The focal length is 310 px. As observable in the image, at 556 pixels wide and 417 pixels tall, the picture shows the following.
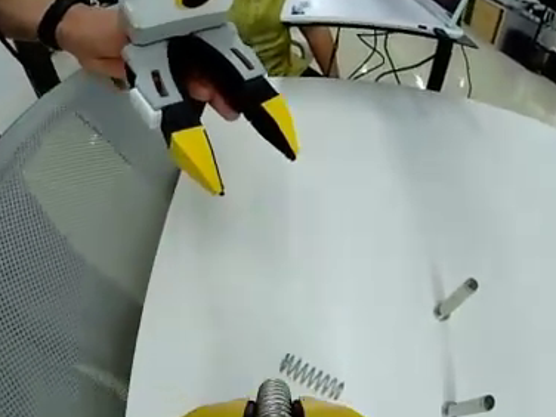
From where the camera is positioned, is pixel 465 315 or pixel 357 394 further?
pixel 465 315

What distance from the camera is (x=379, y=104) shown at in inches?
18.29

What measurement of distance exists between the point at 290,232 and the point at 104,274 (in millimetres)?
195

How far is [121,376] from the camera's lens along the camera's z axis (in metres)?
0.262

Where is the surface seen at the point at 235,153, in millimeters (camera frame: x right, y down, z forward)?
(-51, -70, 382)

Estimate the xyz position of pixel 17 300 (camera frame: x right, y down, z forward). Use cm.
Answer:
(-21.7, 6.5, 18.4)

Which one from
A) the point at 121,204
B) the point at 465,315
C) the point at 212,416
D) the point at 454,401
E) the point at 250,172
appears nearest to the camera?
the point at 212,416

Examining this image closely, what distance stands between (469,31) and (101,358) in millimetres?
5566

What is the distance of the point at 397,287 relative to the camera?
26.1 cm

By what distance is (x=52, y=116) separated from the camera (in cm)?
23.1

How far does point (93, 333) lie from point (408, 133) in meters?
0.460

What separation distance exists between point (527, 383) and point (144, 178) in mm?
462

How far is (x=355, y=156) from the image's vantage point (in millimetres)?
377

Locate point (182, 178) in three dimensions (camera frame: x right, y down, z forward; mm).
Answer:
(-111, -38, 358)

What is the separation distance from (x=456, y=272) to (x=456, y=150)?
21.2 centimetres

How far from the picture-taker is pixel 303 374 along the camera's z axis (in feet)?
0.701

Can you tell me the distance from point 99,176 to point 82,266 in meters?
0.096

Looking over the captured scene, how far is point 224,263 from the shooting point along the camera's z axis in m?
0.280

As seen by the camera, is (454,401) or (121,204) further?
(121,204)

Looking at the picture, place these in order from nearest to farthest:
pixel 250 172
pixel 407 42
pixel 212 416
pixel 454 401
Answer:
pixel 212 416
pixel 454 401
pixel 250 172
pixel 407 42

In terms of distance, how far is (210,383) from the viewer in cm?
20.9

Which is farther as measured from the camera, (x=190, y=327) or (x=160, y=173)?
(x=160, y=173)

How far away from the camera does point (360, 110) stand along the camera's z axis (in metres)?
0.448
